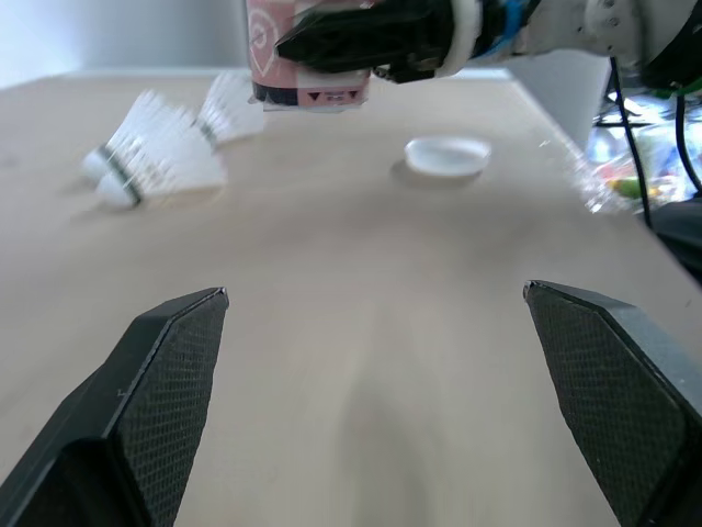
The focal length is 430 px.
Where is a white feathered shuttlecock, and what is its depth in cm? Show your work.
Pixel: (157, 154)
Endpoints: (98, 188), (198, 129)
Apparent span = √((198 − 98)² + (188 − 129)²) = 116 px
Actual span ≈ 8.0 cm
Depth = focal length × actual span ÷ apparent span = 430 × 8.0 ÷ 116 = 29.7 cm
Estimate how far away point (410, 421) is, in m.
0.153
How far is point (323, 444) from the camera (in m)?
0.146
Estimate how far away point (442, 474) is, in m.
0.135
